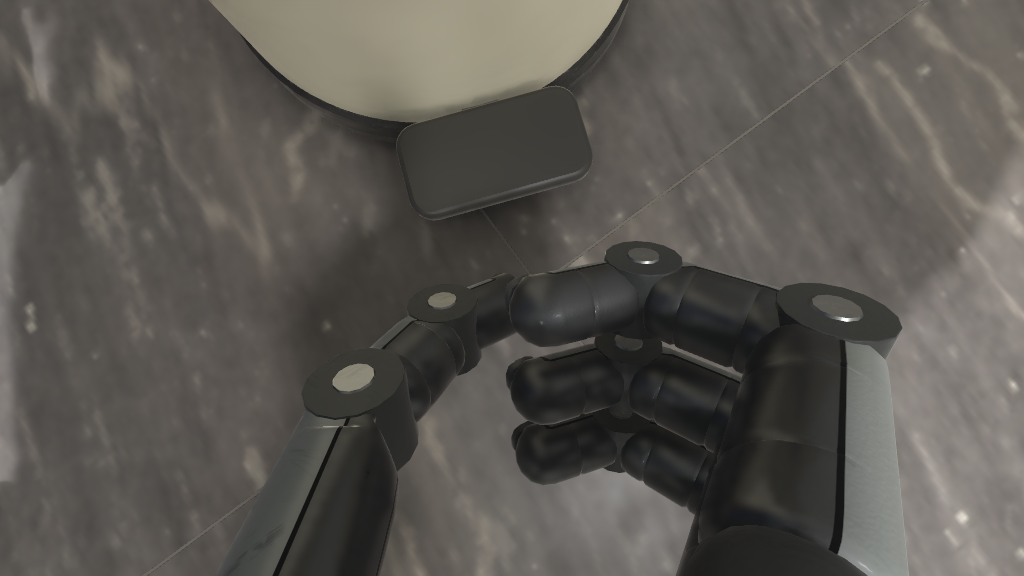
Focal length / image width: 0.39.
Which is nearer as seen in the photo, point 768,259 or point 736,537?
point 736,537

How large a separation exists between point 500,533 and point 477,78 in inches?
9.39

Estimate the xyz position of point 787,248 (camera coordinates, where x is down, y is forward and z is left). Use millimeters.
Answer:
(-23, 248, -161)

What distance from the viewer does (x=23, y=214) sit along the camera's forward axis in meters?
0.257

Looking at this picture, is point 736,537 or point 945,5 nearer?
point 736,537

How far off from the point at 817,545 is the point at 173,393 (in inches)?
12.14

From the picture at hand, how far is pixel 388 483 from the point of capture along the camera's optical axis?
0.076 m

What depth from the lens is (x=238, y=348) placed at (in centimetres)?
24.8

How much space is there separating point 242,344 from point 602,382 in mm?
235

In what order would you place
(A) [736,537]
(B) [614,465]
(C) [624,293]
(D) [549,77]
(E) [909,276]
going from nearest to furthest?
(A) [736,537]
(C) [624,293]
(B) [614,465]
(D) [549,77]
(E) [909,276]

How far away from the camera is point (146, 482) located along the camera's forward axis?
9.53 inches

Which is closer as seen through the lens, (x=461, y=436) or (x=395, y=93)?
(x=395, y=93)

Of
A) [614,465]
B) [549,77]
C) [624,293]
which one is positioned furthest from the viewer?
[549,77]

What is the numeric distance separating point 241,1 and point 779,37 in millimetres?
287

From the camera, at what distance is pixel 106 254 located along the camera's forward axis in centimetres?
25.4

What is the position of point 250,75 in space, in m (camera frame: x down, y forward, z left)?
(-0.132, 0.262, 0.162)

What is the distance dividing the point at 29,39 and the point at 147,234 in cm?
15.1

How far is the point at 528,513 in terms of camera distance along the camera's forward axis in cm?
23.7

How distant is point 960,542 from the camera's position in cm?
23.3

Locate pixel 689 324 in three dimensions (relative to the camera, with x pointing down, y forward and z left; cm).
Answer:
(0.7, 7.9, -3.3)

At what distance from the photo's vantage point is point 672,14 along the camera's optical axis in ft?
0.856

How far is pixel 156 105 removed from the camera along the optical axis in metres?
0.261

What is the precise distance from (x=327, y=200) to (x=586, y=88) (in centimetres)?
17.1
